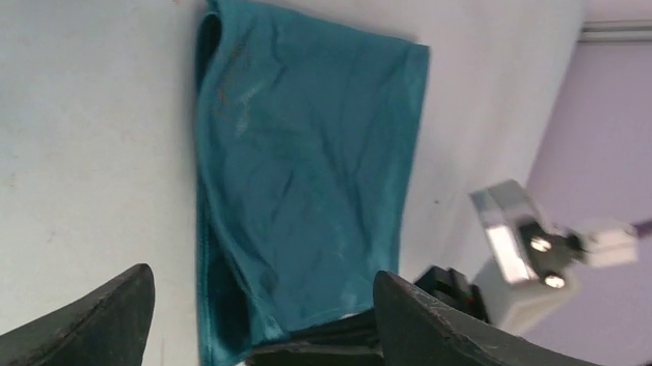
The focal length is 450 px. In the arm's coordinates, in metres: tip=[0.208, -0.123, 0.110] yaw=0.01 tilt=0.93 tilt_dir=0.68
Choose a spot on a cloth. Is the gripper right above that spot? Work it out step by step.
Cloth: pixel (310, 84)
Spot straight below the gripper: (107, 212)
Error right in the image ~ 0.145 m
Error up in the image ~ 0.055 m
Image right, in the arm's axes = (cos(yaw), sin(yaw)) = (cos(0.01), sin(0.01)) = (1.000, 0.010)
Image up, in the arm's axes = (-sin(yaw), cos(yaw)) = (-0.010, 1.000)
Move = error right * image right + error up * image up = 0.145 * (1.000, 0.010) + 0.055 * (-0.010, 1.000) = (0.144, 0.056) m
Goal = tip + move = (0.208, -0.123) + (0.144, 0.056) = (0.352, -0.067) m
Length of the move = sqrt(0.144**2 + 0.056**2) = 0.155 m
Lined up (within 0.02 m)? 0.155 >= 0.02, so no
